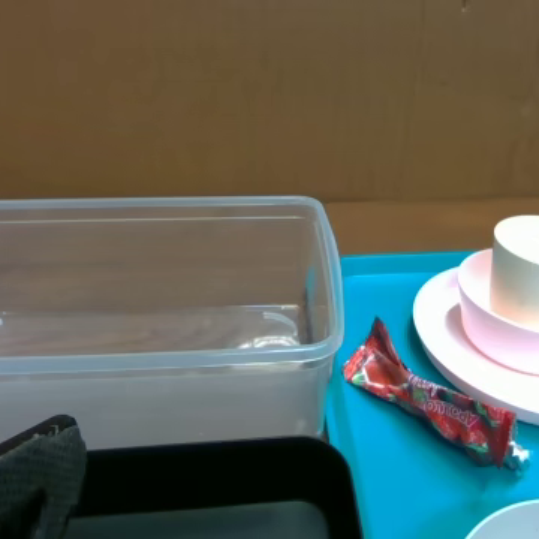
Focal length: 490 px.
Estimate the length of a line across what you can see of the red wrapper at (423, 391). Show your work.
Actual size ≈ 13.1 cm
Edge pixels: (360, 347), (526, 462)
Apparent size = √((526 − 360)² + (462 − 347)²) = 202 px
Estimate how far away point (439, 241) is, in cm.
52.9
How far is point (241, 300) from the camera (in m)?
0.415
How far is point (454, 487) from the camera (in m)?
0.268
